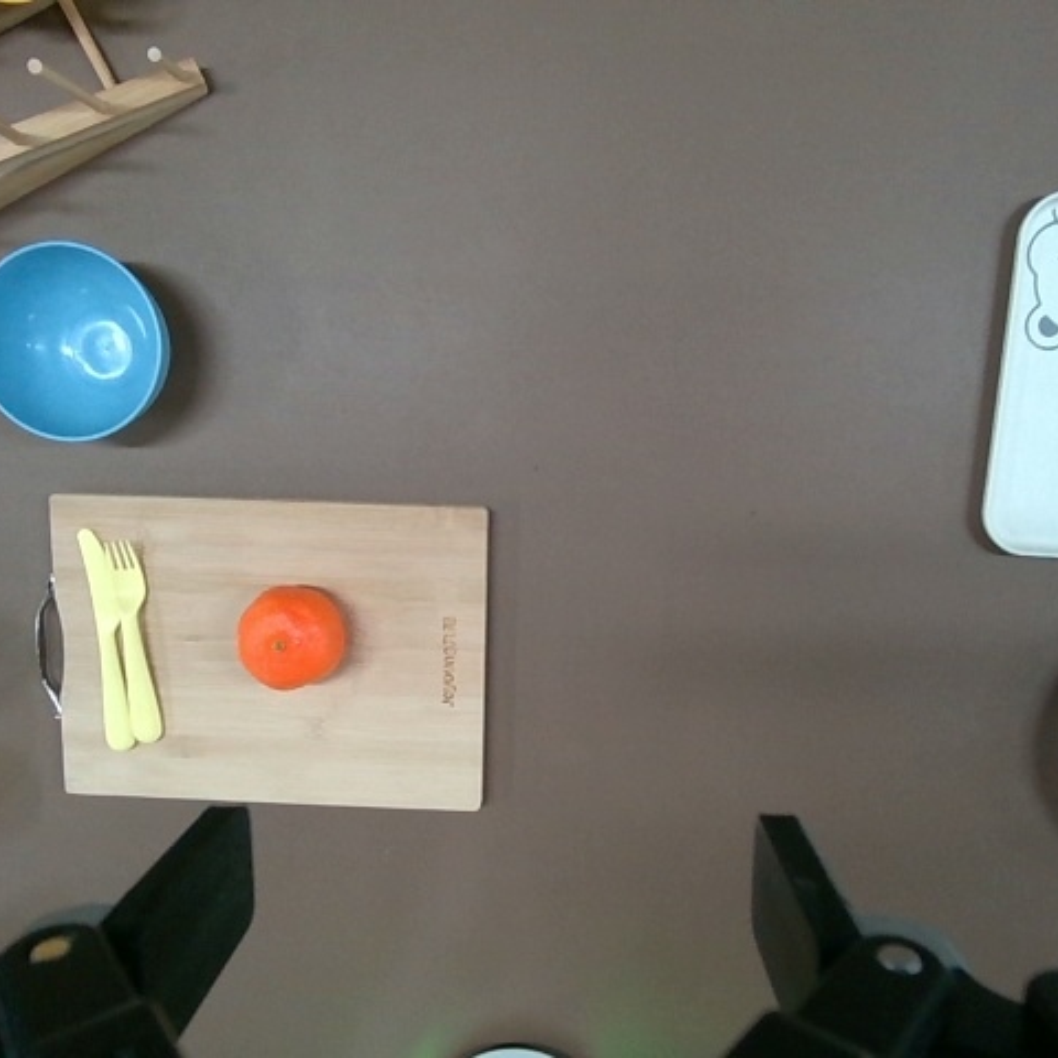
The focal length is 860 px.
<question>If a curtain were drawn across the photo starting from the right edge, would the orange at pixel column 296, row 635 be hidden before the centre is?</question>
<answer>No.</answer>
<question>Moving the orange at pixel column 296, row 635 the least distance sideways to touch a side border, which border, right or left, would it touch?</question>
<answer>Left.</answer>
